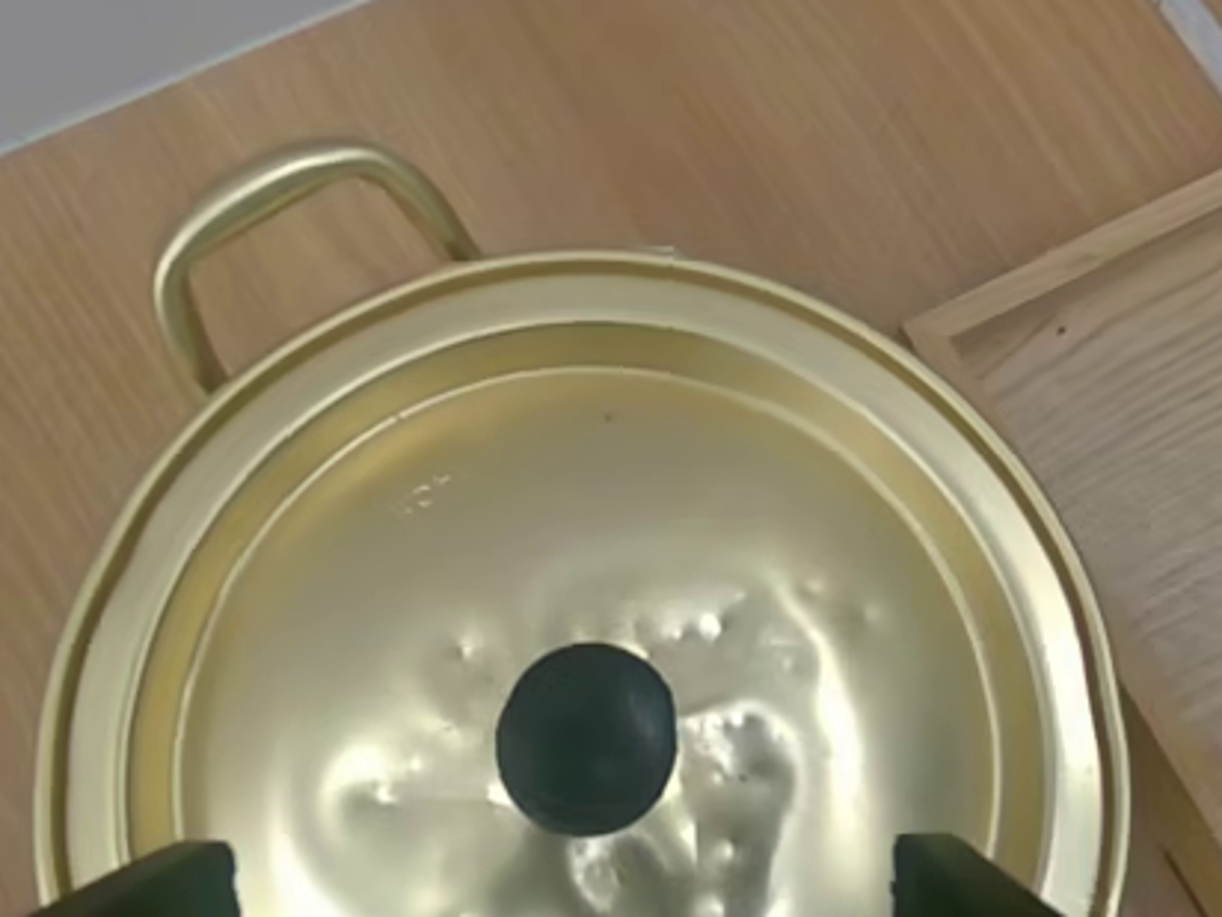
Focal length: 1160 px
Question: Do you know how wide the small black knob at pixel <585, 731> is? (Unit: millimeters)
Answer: It's about 24 millimeters across.

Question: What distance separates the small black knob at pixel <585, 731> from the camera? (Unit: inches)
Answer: Estimated at 6.2 inches.

